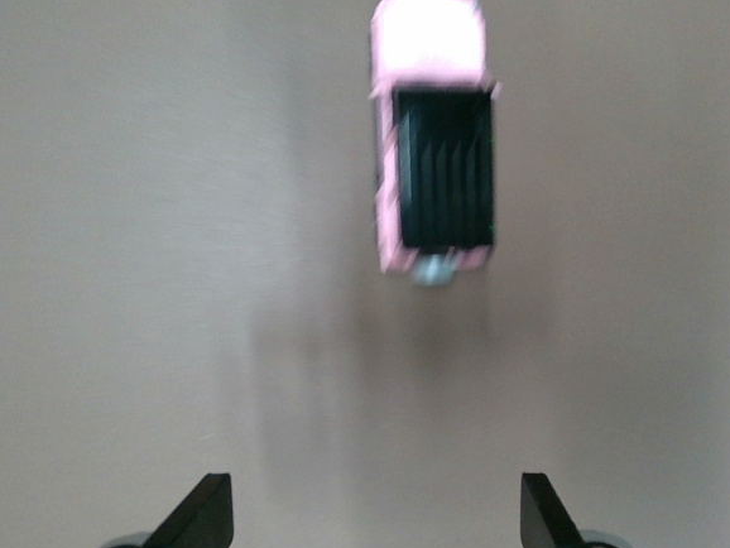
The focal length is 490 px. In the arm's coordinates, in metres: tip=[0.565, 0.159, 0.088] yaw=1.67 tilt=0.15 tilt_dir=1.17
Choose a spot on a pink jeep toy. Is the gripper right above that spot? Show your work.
Pink jeep toy: at (433, 92)
Spot straight below the gripper: (365, 391)
Error right in the picture: about 0.028 m
Error up in the picture: about 0.135 m
Picture right, in the arm's axes = (cos(yaw), sin(yaw)) = (cos(1.67), sin(1.67)) = (-0.099, 0.995)
Picture up, in the arm's axes = (-sin(yaw), cos(yaw)) = (-0.995, -0.099)
Move = error right * picture right + error up * picture up = 0.028 * (-0.099, 0.995) + 0.135 * (-0.995, -0.099) = (-0.137, 0.014) m
Target = tip + move = (0.565, 0.159) + (-0.137, 0.014) = (0.428, 0.173) m
Length of the move = sqrt((-0.137)^2 + 0.014^2) = 0.138 m
Lined up (within 0.02 m)? 0.138 >= 0.02, so no
